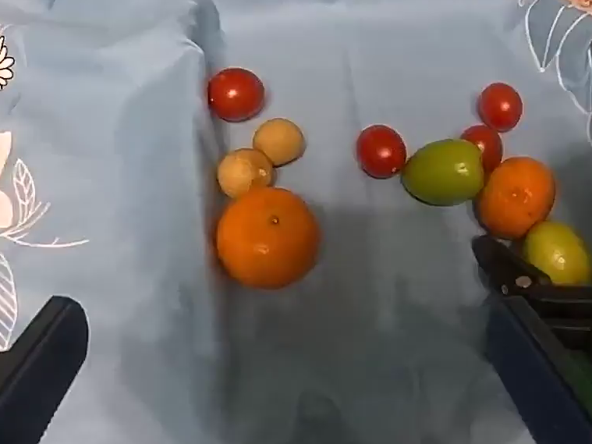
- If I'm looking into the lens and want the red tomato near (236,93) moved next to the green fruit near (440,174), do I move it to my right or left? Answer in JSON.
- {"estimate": "left"}
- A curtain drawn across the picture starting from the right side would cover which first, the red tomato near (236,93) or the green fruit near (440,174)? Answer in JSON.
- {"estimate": "the green fruit"}
